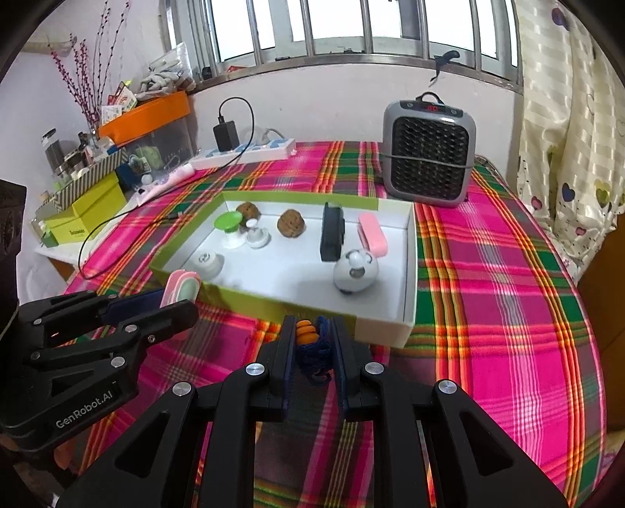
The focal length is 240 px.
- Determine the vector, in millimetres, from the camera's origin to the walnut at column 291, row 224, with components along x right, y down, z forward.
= (-20, -38, 245)
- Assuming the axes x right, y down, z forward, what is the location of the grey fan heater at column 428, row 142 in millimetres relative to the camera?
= (134, -137, 226)
